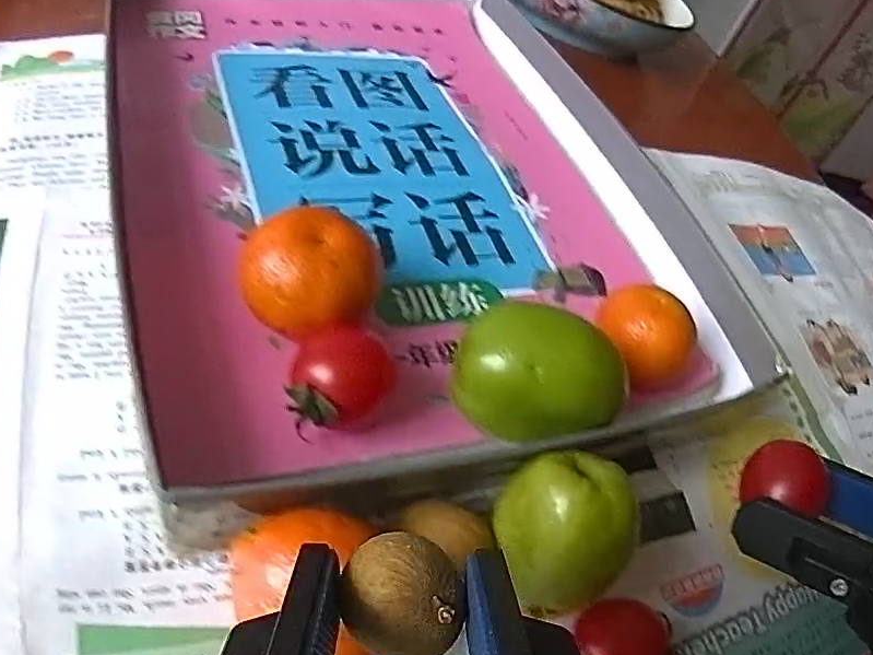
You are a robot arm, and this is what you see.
If the tomato located at (343,374) were moved to exactly where the small brown fruit located at (401,598) is, would it look bigger in the photo?
yes
If this shot were displayed unmirrored, unlike a selfie preview, is the tomato located at (343,374) on the right or left of the green fruit located at (538,372)?
left
Would it be incorrect to say the small brown fruit located at (401,598) sits farther from the lens than the tomato located at (343,374)?
yes
Pulling a string tight with the green fruit located at (538,372) as the anchor and the tomato located at (343,374) as the far end, which way does it stretch in the image, left or right?
left
